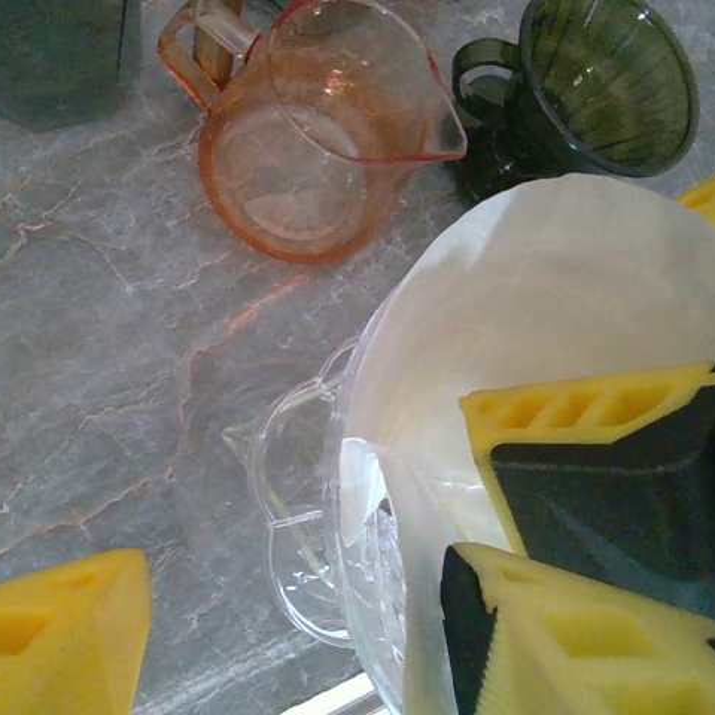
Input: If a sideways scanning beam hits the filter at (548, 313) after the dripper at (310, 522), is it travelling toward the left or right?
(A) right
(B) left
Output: (A)
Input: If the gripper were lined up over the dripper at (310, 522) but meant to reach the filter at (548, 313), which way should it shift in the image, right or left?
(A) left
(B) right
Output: (B)
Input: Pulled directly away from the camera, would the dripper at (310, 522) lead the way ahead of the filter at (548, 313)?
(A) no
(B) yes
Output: (B)
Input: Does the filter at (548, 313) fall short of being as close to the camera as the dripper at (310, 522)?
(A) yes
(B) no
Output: (B)
